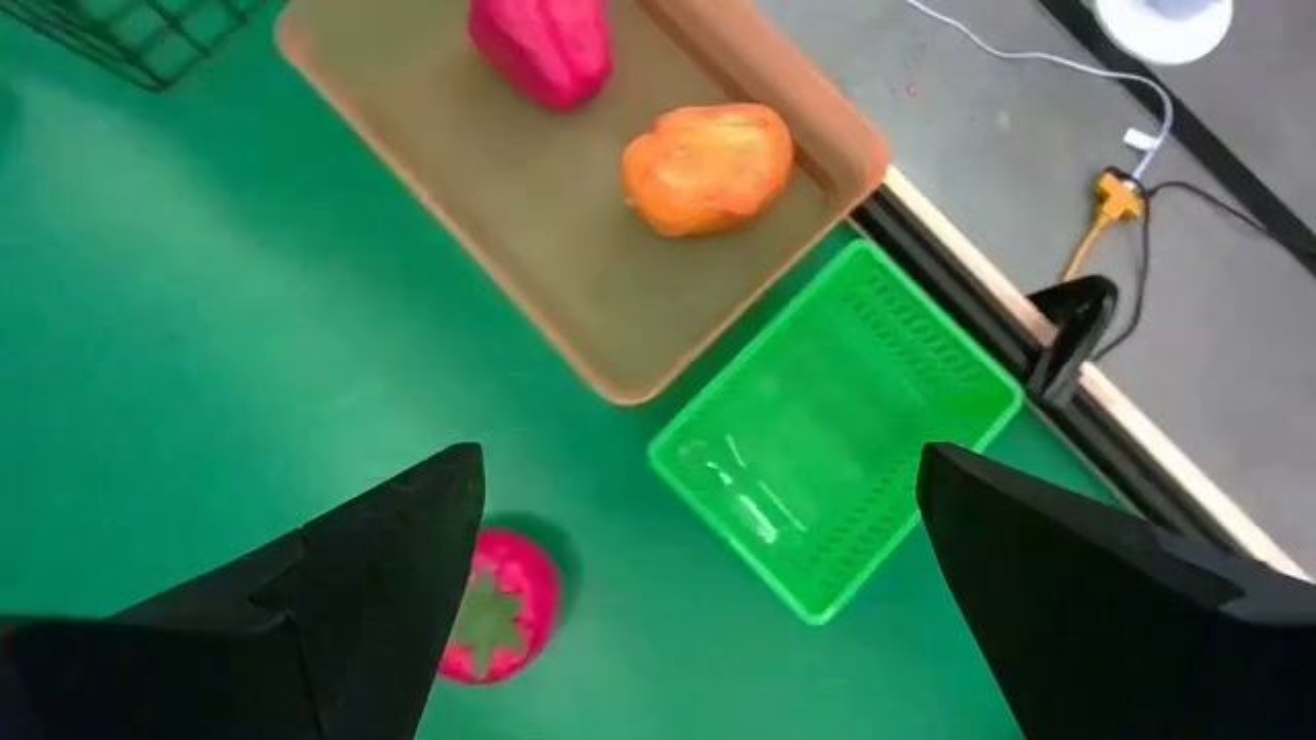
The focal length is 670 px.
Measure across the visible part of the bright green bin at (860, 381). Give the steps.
Real span: about 15.4 cm
Opposite edges: (729, 541), (950, 320)
Apparent span = sqrt((950 - 729)^2 + (541 - 320)^2) = 313 px
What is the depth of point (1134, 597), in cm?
6.9
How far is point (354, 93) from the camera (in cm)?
37.5
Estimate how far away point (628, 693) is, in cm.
34.3
